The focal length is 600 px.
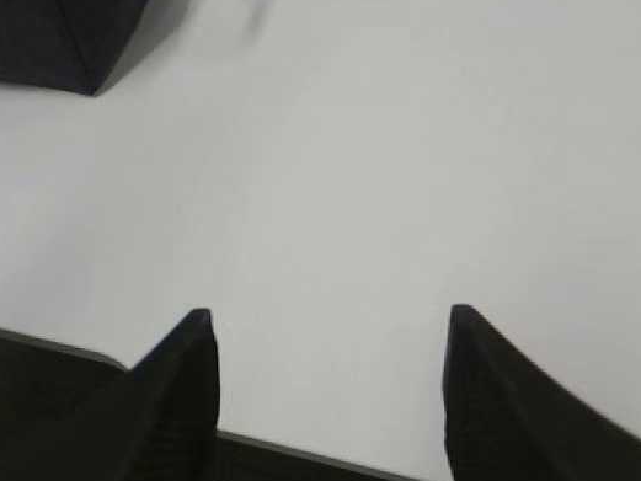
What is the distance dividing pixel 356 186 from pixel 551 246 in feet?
0.451

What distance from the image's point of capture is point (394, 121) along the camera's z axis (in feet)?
1.492

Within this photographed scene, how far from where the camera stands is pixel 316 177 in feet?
1.398

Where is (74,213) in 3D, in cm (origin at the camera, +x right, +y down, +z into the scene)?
(-16.3, -1.8, 40.7)

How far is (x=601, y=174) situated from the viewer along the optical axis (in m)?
0.431

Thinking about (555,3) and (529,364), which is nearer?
(529,364)

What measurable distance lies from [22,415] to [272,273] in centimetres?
94.0

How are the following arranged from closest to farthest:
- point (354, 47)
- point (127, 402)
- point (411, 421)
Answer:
point (127, 402) < point (411, 421) < point (354, 47)

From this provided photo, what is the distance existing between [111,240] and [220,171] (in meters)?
0.087

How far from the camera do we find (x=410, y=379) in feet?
1.157

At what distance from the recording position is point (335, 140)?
44.4 cm

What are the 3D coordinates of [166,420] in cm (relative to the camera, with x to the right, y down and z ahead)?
(-2.2, 2.5, 8.6)

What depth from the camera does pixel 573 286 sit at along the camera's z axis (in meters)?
0.385

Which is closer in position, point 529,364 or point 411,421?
point 529,364

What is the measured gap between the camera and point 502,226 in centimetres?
40.7

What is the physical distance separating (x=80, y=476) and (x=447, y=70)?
0.465 m

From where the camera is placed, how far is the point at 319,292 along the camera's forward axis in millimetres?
380

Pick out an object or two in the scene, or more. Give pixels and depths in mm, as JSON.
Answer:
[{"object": "bag", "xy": [49, 11], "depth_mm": 386}]
